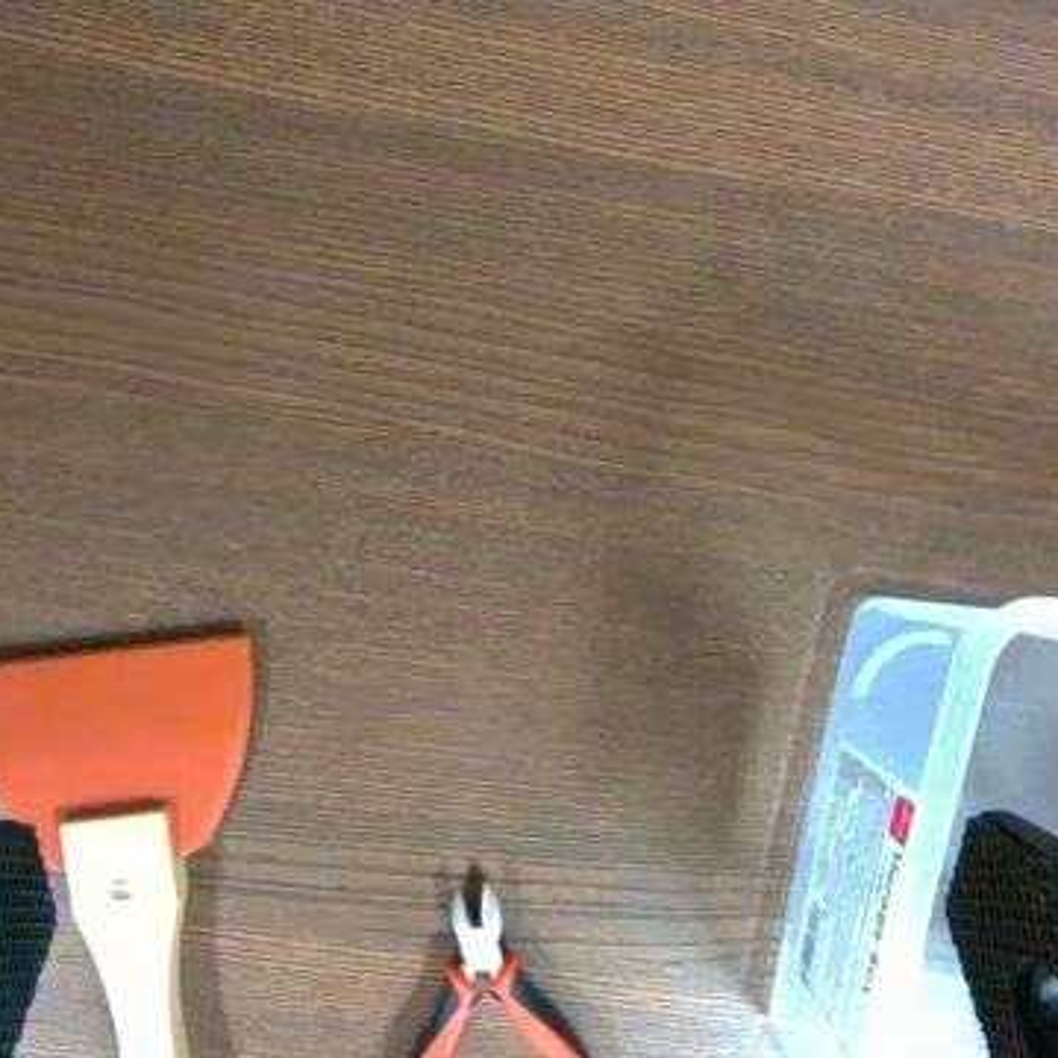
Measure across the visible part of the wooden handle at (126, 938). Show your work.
Actual span ≈ 3.0 cm
Opposite edges: (88, 944), (181, 930)
Apparent span = √((181 - 88)² + (944 - 930)²) = 94 px
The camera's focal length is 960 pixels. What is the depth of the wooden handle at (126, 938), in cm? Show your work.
Distance from the camera = focal length · actual span / apparent span = 960 · 3.0 / 94 = 30.6 cm
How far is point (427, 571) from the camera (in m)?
0.326
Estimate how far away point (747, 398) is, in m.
0.329
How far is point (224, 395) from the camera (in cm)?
32.0
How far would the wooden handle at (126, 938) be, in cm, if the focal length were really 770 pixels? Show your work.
Distance from the camera = focal length · actual span / apparent span = 770 · 3.0 / 94 = 24.6 cm
